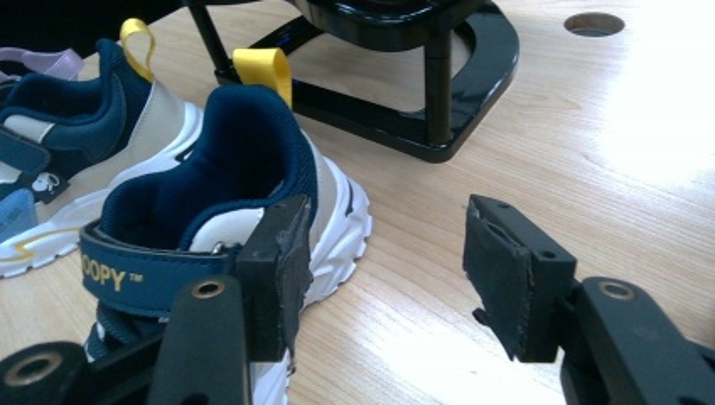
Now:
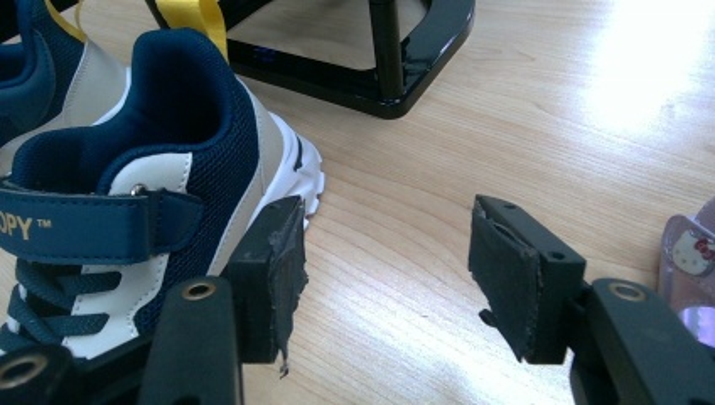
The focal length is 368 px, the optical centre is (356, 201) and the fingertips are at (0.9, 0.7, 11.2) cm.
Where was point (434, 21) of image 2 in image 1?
[479, 64]
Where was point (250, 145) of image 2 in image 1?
[311, 197]
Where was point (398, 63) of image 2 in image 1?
[448, 110]
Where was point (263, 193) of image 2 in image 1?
[318, 239]
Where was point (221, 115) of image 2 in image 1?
[288, 169]
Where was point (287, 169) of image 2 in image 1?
[340, 215]
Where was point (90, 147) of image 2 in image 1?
[163, 192]
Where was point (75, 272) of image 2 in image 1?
[153, 321]
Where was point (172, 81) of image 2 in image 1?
[241, 132]
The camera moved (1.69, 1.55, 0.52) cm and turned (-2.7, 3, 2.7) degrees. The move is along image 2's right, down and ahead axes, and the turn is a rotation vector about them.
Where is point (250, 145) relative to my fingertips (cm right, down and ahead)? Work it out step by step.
Same point in image 1: (311, 197)
Lens distortion: small
Corrected for the turn = (311, 197) rotated by (2.7, -3, -2.7) degrees = (291, 182)
Parallax in x = 291 - 250 = 41 px
Pixels from centre = 291 - 356 = -65 px
Depth = (focal length * move right - pixels from centre * move ahead) / parallax = (368 * 1.69 - (-65) * 0.52) / 41 = (621.92 - (-33.8)) / 41 = 655.72 / 41 = 16.0 cm
Right of the camera = (x - centre x) * depth / focal length = (250 - 356) * 16.0 / 368 = -4.6 cm
Down from the camera = (y - centre y) * depth / focal length = (145 - 201) * 16.0 / 368 = -2.4 cm
Offset = (right, down, depth) - fingertips = (-4.6, -2.4, 16.0) - (0.9, 0.7, 11.2) = (-5.5, -3.1, 4.8) cm
Between the fingers? no
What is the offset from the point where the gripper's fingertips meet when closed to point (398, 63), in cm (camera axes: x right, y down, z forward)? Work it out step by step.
Same point in image 1: (448, 110)
Lens distortion: small
Corrected for the turn = (448, 110) rotated by (2.7, -3, -2.7) degrees = (424, 89)
Parallax in x = 424 - 398 = 26 px
Pixels from centre = 424 - 356 = 68 px
Depth = (focal length * move right - pixels from centre * move ahead) / parallax = (368 * 1.69 - 68 * 0.52) / 26 = (621.92 - 35.36) / 26 = 586.56 / 26 = 22.6 cm
Right of the camera = (x - centre x) * depth / focal length = (398 - 356) * 22.6 / 368 = 2.6 cm
Down from the camera = (y - centre y) * depth / focal length = (63 - 201) * 22.6 / 368 = -8.5 cm
Offset = (right, down, depth) - fingertips = (2.6, -8.5, 22.6) - (0.9, 0.7, 11.2) = (1.7, -9.2, 11.4) cm
Between the fingers? no
